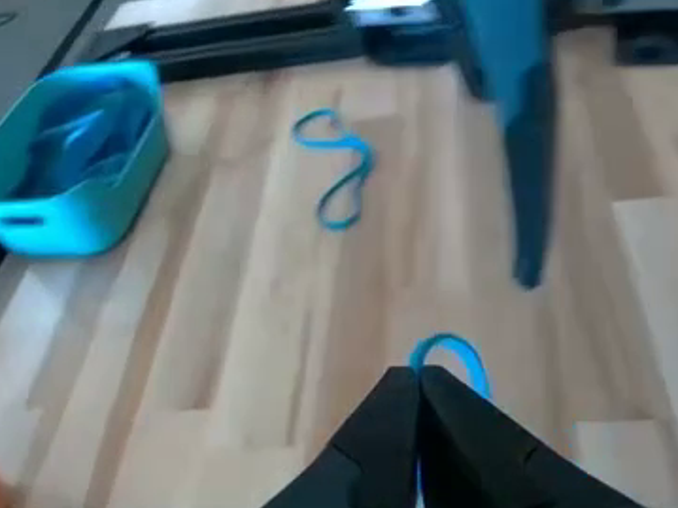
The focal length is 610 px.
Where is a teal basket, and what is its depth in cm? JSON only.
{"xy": [68, 225], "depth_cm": 38.1}
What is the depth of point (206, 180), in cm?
44.4
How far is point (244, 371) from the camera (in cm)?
33.0
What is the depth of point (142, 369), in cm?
34.3
